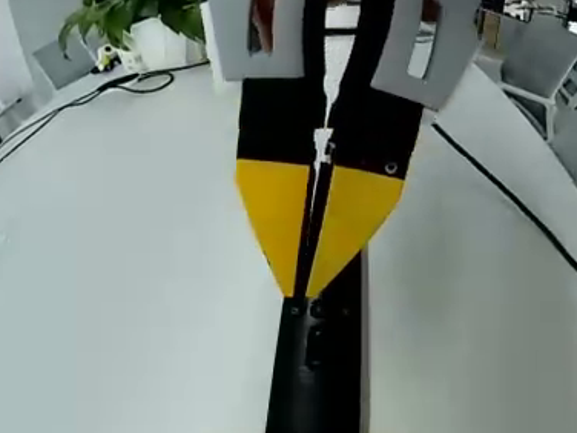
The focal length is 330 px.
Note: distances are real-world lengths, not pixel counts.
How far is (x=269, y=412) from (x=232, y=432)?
0.95 inches

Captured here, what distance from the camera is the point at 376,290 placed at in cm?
16.4

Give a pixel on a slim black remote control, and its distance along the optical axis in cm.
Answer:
(315, 403), 10.9 cm

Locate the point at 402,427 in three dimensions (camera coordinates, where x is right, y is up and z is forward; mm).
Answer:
(48, -88, 110)

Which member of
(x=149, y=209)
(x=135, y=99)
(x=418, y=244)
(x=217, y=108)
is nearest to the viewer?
(x=418, y=244)

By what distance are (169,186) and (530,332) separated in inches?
10.95

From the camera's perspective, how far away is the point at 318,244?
0.095 m

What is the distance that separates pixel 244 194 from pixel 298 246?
23mm

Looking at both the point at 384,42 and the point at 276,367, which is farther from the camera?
the point at 276,367

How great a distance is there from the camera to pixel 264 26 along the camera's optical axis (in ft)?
0.283

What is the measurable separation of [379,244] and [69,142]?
1.578 feet

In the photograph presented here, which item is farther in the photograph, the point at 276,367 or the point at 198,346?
the point at 198,346

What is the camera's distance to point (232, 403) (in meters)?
0.128

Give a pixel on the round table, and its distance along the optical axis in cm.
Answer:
[85, 347], 15.7 cm

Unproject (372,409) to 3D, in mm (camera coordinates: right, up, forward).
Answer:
(36, -82, 119)

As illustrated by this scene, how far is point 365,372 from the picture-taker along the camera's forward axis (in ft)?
0.434

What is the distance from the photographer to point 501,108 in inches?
13.28

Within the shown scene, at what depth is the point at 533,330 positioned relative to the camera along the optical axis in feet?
0.430

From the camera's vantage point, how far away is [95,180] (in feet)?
0.984

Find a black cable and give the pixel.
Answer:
(563, 254)
